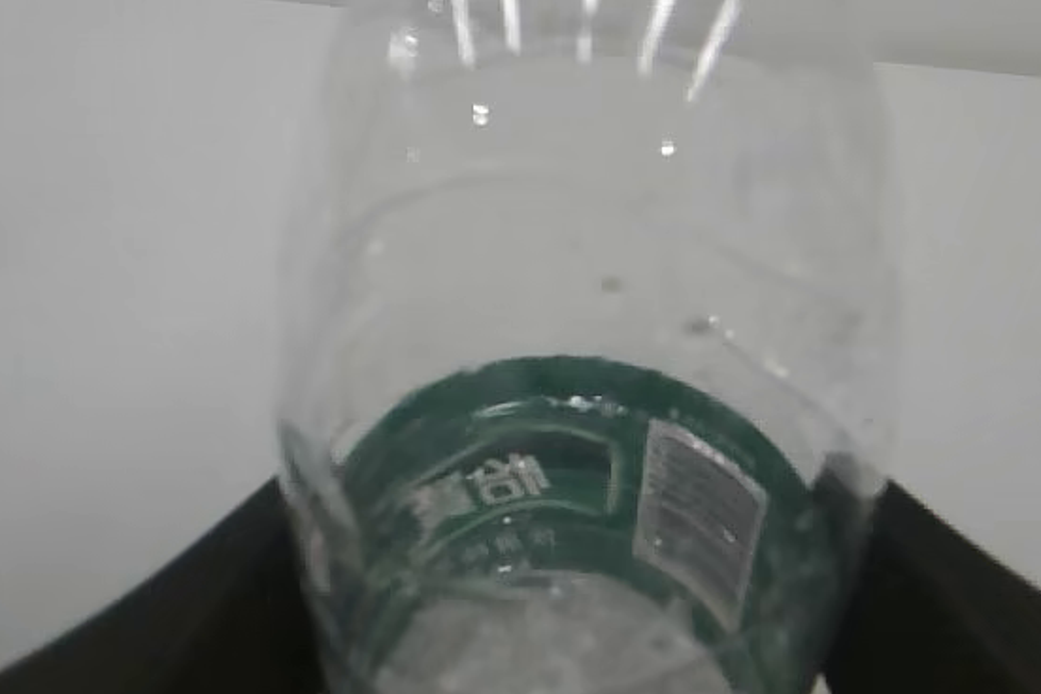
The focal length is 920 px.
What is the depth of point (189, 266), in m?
0.273
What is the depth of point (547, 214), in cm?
30.2
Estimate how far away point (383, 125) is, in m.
0.339
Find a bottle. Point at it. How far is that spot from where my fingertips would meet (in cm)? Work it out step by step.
Where the fingertips would meet: at (567, 488), depth ≈ 12.1 cm
Bottle: at (591, 253), depth ≈ 28.8 cm
Ahead = object depth − fingertip depth = 28.8 − 12.1 = 16.7 cm
Right of the fingertips ≈ 0.6 cm
Down from the fingertips ≈ -3.8 cm
Straight-line distance = √(ahead² + right² + down²) = √(16.7² + 0.6² + (-3.8)²) = 17.1 cm
